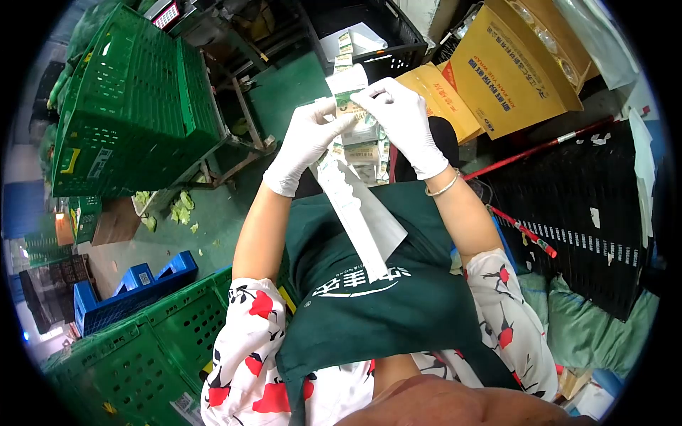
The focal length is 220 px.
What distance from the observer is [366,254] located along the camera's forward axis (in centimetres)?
25.2

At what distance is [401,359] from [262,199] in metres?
0.275

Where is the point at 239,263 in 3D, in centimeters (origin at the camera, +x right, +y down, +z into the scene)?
(-16.1, 8.5, 32.9)

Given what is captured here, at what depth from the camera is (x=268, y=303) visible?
0.923 ft

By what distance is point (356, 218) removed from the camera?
264 millimetres

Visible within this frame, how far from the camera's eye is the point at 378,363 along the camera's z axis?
0.632 feet

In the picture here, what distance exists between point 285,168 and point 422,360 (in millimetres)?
281

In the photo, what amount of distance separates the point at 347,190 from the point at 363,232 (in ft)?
0.187

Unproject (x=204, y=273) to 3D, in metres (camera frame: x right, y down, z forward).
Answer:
(-0.947, 0.442, 1.311)

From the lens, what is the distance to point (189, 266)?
1245 mm

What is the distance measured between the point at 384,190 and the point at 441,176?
0.231 meters

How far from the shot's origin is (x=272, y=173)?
29.1 cm

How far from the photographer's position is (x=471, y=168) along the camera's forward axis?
3.210 ft

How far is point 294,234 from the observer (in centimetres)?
57.6

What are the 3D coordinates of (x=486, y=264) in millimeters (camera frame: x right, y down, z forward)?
(233, 82, 277)

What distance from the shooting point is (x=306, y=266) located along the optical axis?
526mm

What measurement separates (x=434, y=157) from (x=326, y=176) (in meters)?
0.148
